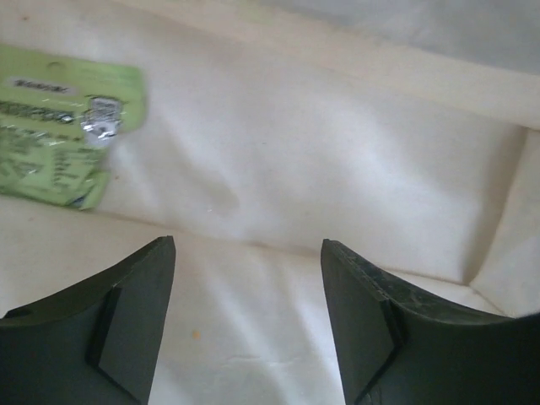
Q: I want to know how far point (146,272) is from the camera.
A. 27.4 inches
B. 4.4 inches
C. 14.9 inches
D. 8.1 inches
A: B
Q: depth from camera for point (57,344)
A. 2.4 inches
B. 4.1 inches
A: A
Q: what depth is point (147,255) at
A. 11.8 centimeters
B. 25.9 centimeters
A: A
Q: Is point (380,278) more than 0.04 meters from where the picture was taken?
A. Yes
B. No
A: A
